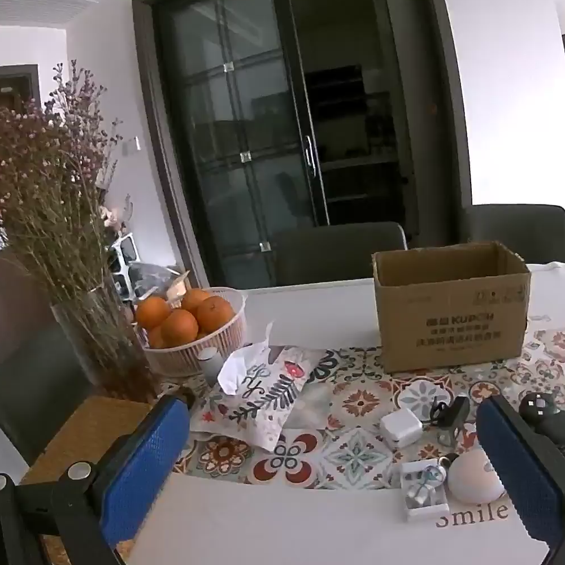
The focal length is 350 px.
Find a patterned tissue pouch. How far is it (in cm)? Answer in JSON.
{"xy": [259, 396], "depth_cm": 45.7}
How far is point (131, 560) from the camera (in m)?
0.28
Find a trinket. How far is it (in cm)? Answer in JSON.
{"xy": [423, 488], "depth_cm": 32.8}
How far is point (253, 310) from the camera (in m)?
0.83
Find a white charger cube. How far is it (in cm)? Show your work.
Location: (401, 428)
Edges: (381, 436), (420, 420)
Apparent size = √((420 − 381)² + (436 − 420)²) = 42 px
Actual size ≈ 5.3 cm
Distance = focal length × actual size / apparent size = 350 × 5.3 / 42 = 44.2 cm
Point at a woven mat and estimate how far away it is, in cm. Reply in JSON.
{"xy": [79, 451], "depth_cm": 34.0}
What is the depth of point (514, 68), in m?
1.20
